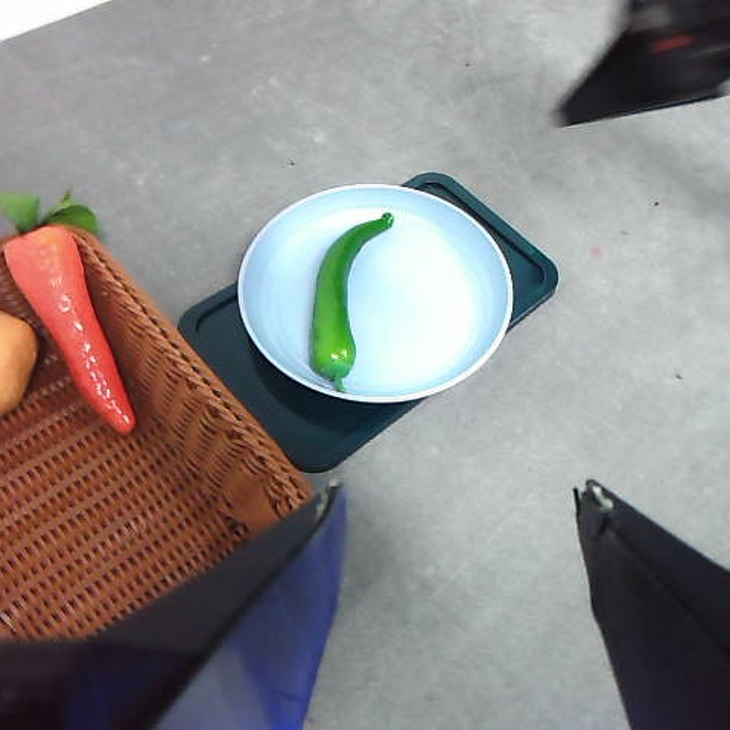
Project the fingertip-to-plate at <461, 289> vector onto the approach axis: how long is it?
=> 43.5 cm.
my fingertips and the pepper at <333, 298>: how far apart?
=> 40.4 cm.
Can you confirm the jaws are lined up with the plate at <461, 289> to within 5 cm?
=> No.
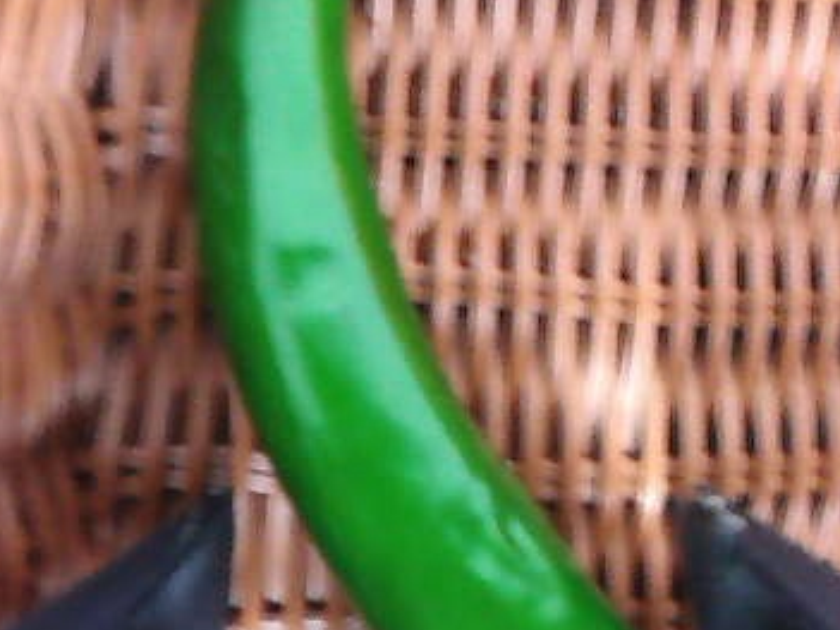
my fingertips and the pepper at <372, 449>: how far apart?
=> 1.9 cm.
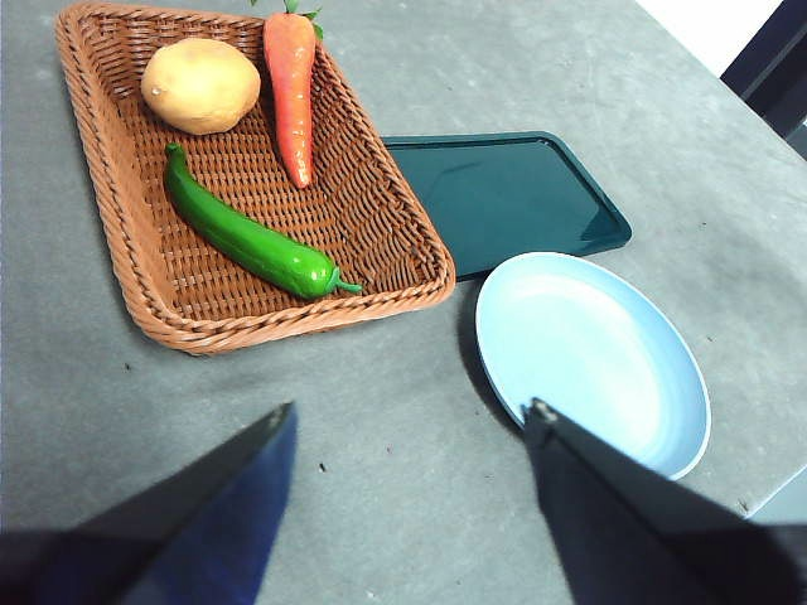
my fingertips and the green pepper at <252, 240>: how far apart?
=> 26.3 cm.
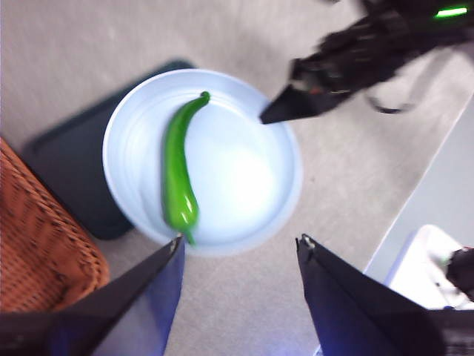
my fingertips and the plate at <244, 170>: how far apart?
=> 30.3 cm.
